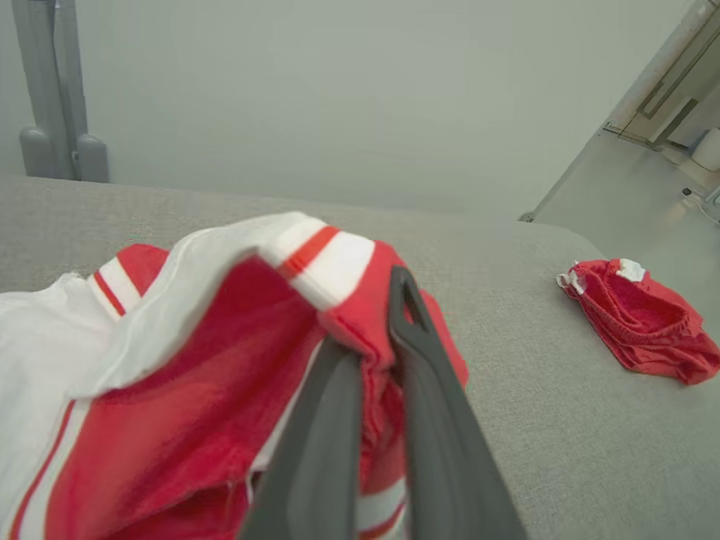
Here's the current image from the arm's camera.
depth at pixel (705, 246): 83 inches
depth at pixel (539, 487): 10 inches
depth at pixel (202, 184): 24 inches
